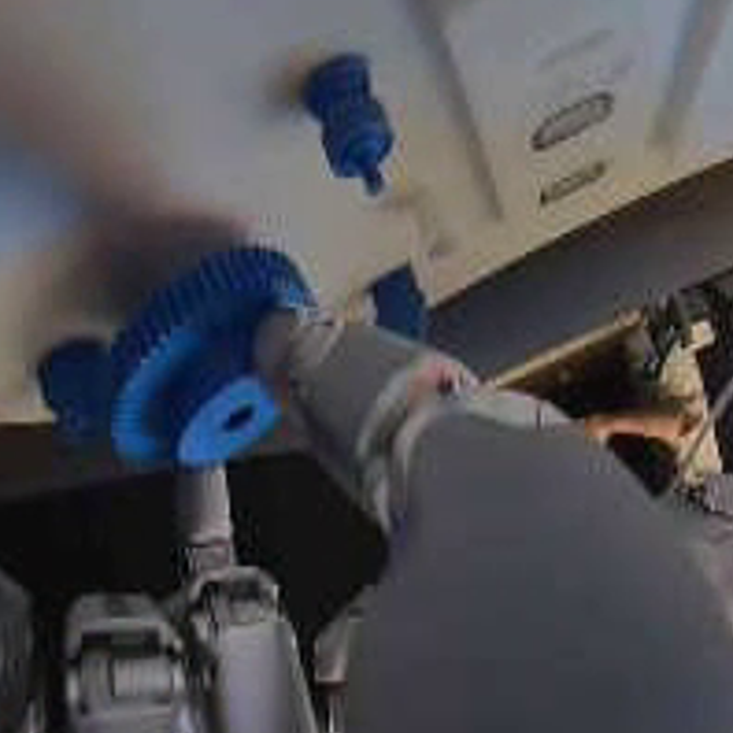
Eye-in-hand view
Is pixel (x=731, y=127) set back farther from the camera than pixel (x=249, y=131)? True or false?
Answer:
true
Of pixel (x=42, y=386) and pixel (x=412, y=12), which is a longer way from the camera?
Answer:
Given pixel (x=42, y=386) and pixel (x=412, y=12), the farther one from the lens is pixel (x=42, y=386).
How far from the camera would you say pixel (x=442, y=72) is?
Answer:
The distance from the camera to pixel (x=442, y=72) is 11.1 cm.
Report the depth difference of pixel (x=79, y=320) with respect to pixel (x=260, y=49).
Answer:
The depth offset of pixel (x=79, y=320) relative to pixel (x=260, y=49) is 4.2 cm.
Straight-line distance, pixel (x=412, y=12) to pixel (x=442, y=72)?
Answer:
From pixel (x=412, y=12) to pixel (x=442, y=72) it is 2.0 cm.
